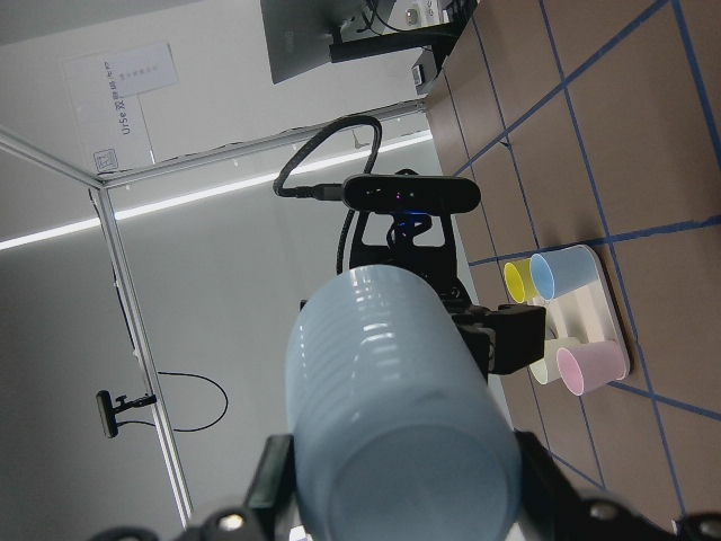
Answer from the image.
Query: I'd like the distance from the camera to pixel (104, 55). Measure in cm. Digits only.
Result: 255.3
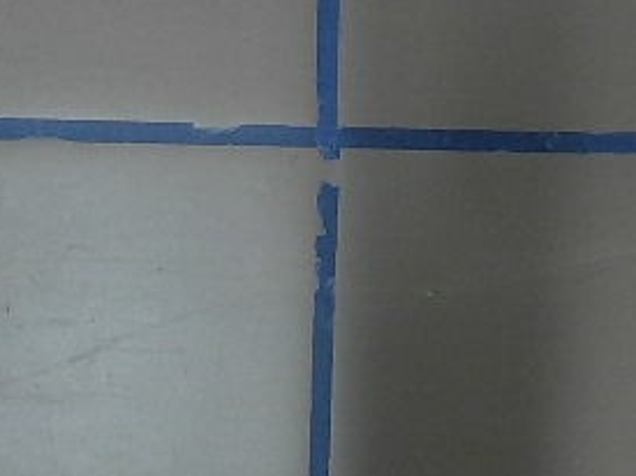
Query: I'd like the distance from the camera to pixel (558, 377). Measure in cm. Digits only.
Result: 52.0
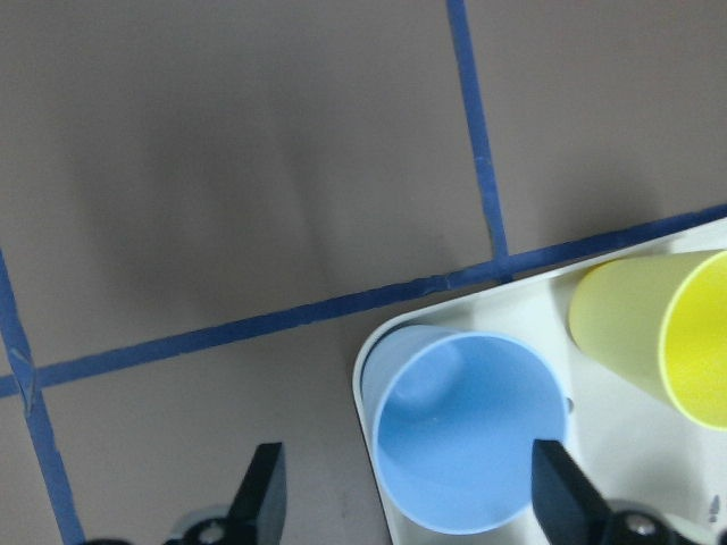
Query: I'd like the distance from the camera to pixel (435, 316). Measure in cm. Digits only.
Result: 25.3
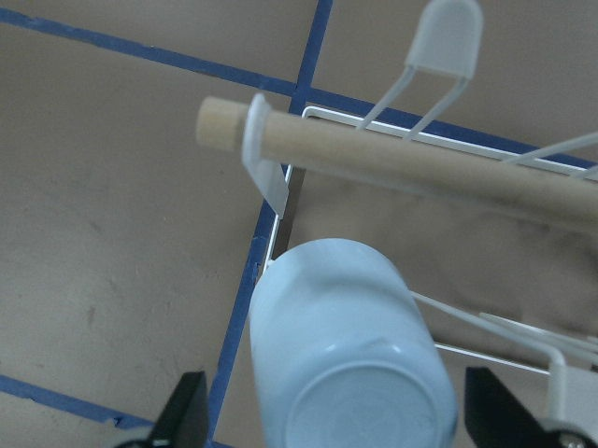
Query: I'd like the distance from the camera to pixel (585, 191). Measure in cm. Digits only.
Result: 10.9
